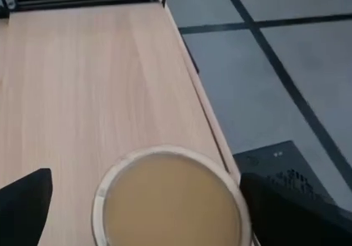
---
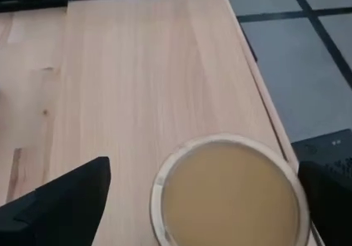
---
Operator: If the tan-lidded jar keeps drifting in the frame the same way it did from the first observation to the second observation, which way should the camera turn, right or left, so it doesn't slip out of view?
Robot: right
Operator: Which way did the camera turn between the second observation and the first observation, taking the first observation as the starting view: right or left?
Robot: left
